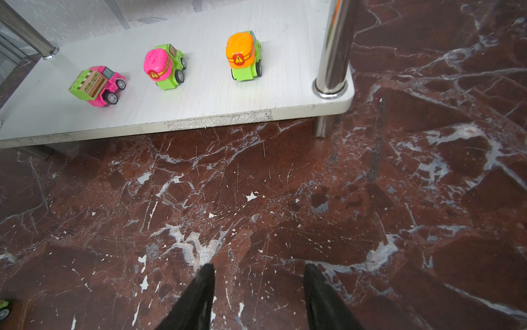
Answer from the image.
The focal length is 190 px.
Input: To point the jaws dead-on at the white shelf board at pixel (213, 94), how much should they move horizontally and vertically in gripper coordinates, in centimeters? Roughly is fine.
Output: The gripper should go 4 centimeters to the left and 6 centimeters up.
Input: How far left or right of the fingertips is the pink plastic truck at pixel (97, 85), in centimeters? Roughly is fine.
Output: Close to 18 centimeters to the left.
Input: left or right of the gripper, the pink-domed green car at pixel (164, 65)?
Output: Looks like left.
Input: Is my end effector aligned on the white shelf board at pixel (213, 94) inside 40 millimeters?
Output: no
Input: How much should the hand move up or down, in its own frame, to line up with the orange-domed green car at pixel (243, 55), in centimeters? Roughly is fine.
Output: It's 10 centimeters up.
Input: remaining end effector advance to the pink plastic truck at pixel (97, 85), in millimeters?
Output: It's 170 millimeters.
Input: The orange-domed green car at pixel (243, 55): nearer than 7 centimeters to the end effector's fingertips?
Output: no
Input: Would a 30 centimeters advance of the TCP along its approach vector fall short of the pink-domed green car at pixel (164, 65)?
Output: no
